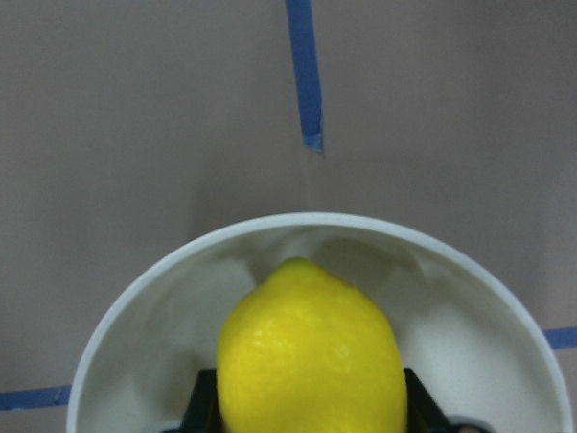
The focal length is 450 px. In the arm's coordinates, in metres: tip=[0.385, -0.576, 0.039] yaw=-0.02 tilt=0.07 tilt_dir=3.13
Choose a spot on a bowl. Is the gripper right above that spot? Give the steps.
Bowl: at (154, 289)
Going straight down, the gripper lands at: (305, 391)
Error right in the picture ≈ -0.057 m
Error up in the picture ≈ 0.035 m
Picture right, in the arm's axes = (cos(yaw), sin(yaw)) = (cos(-0.02), sin(-0.02)) = (1.000, -0.020)
Picture up, in the arm's axes = (-sin(yaw), cos(yaw)) = (0.020, 1.000)
Move = error right × picture right + error up × picture up = -0.057 × (1.000, -0.020) + 0.035 × (0.020, 1.000) = (-0.056, 0.036) m
Target = tip + move = (0.385, -0.576) + (-0.056, 0.036) = (0.329, -0.540) m
Length of the move = √((-0.056)² + 0.036²) = 0.067 m
Lined up (within 0.02 m)? 0.067 ≥ 0.02, so no
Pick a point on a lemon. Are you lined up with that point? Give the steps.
Lemon: at (309, 364)
Going straight down, the gripper lands at: (305, 391)
Error right in the picture ≈ 0.002 m
Error up in the picture ≈ 0.023 m
Picture right, in the arm's axes = (cos(yaw), sin(yaw)) = (cos(-0.02), sin(-0.02)) = (1.000, -0.020)
Picture up, in the arm's axes = (-sin(yaw), cos(yaw)) = (0.020, 1.000)
Move = error right × picture right + error up × picture up = 0.002 × (1.000, -0.020) + 0.023 × (0.020, 1.000) = (0.002, 0.023) m
Target = tip + move = (0.385, -0.576) + (0.002, 0.023) = (0.387, -0.553) m
Length of the move = √(0.002² + 0.023²) = 0.023 m
Lined up (within 0.02 m)? 0.023 ≥ 0.02, so no
